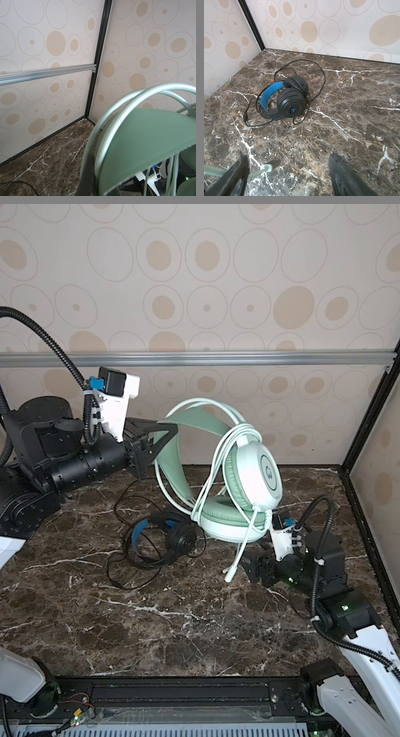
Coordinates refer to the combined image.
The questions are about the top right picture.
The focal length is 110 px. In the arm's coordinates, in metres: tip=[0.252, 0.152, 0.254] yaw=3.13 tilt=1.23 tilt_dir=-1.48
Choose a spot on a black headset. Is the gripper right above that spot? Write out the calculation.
Black headset: pixel (285, 100)
Where the gripper would land: (315, 188)
Error right in the image ≈ -0.049 m
Error up in the image ≈ 0.198 m
Image right, in the arm's axes = (cos(yaw), sin(yaw)) = (cos(3.13), sin(3.13)) = (-1.000, 0.012)
Image up, in the arm's axes = (-sin(yaw), cos(yaw)) = (-0.012, -1.000)
Move = error right · image right + error up · image up = -0.049 · (-1.000, 0.012) + 0.198 · (-0.012, -1.000) = (0.047, -0.199) m
New position = tip + move = (0.252, 0.152) + (0.047, -0.199) = (0.299, -0.047) m
Distance to move = √(0.047² + (-0.199)²) = 0.204 m
Lined up (within 0.02 m)? 0.204 ≥ 0.02, so no
